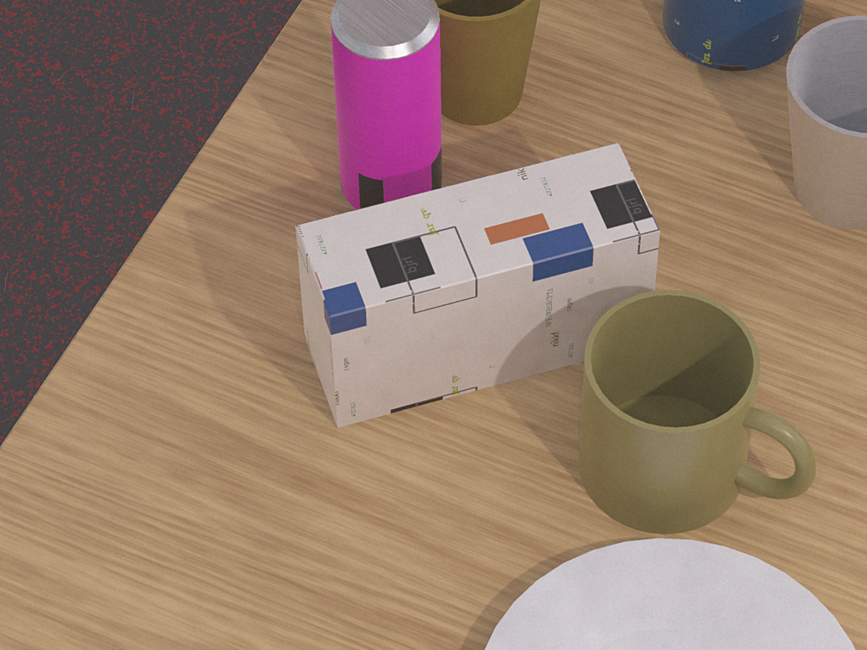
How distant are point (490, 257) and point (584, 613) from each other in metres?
0.173

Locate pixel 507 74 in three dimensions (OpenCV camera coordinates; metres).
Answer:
(0.039, -0.131, 1.450)

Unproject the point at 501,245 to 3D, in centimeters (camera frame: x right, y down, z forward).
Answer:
(3.2, -3.7, 131.8)

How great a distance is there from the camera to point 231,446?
136.4cm

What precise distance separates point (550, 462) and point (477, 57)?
22.0cm

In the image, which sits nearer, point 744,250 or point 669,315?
point 669,315

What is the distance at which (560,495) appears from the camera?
4.412 ft

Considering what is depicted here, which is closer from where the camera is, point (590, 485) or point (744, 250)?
point (590, 485)

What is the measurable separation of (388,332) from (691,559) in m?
0.178

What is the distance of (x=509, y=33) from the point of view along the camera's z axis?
1418mm

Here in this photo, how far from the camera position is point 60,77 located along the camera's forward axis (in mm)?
2669

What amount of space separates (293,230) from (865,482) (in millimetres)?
323

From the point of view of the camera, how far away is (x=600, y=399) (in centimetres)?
127.2

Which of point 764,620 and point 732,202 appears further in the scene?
point 732,202

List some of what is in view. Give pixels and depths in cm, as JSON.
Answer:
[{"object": "box", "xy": [471, 282], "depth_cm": 130.8}, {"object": "mug", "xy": [676, 386], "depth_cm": 136.6}]

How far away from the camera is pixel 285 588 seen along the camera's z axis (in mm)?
1316

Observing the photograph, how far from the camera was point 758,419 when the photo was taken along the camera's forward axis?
1278 mm

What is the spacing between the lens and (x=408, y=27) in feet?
4.413
